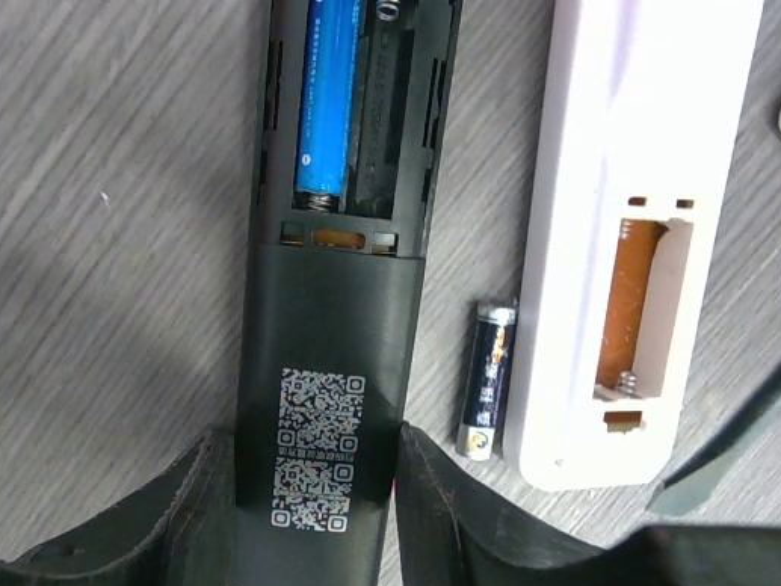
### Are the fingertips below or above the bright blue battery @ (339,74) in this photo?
The fingertips appear below the bright blue battery @ (339,74) in the photo.

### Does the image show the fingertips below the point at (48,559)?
No.

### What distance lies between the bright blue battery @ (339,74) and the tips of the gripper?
Estimated at 8 cm.

